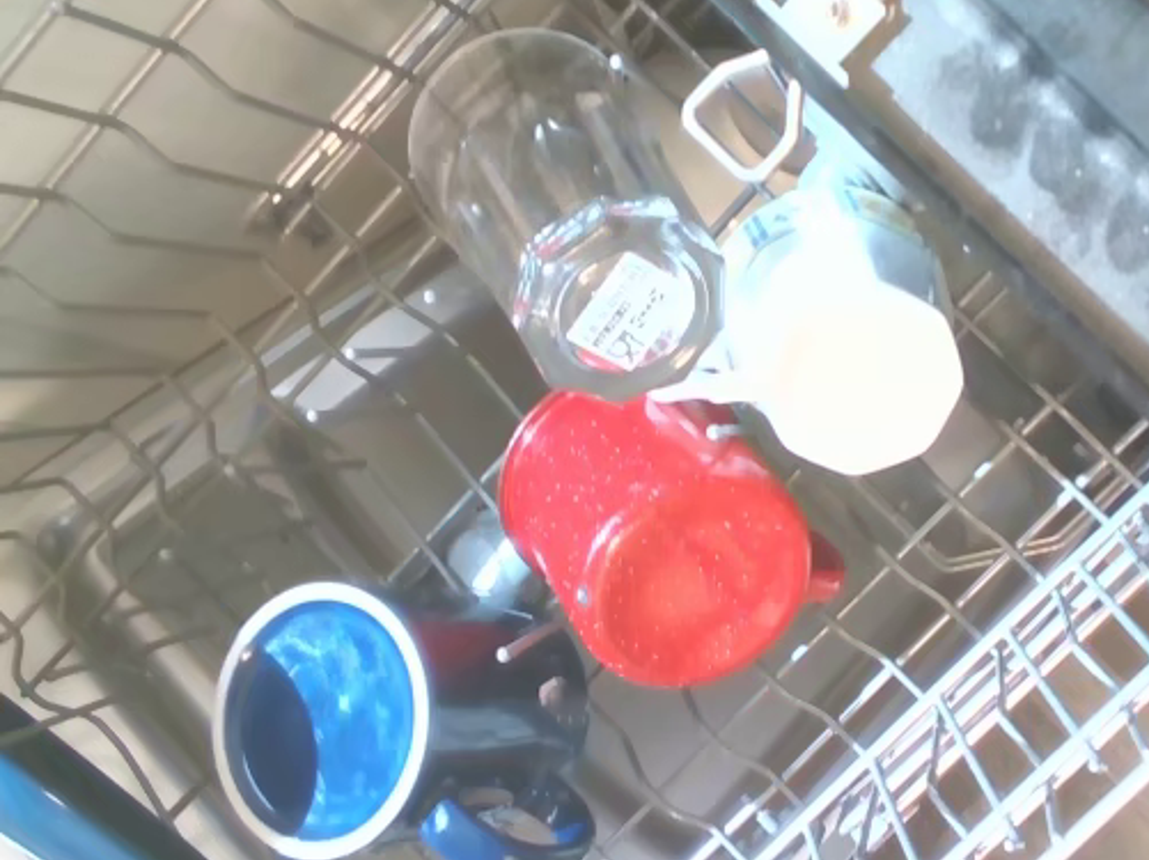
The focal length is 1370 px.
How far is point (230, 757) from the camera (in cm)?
44.8
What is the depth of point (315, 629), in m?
0.444
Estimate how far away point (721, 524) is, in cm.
42.3
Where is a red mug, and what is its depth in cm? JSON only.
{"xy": [679, 558], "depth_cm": 42.3}
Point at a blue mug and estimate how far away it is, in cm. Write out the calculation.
Location: (370, 723)
Edge pixels: (217, 709), (577, 754)
Size in pixels = √((577 - 217)² + (754 - 709)²) = 363 px
Actual size ≈ 12.0 cm
Distance = focal length × actual size / size in pixels = 1370 × 12.0 / 363 = 45.3 cm
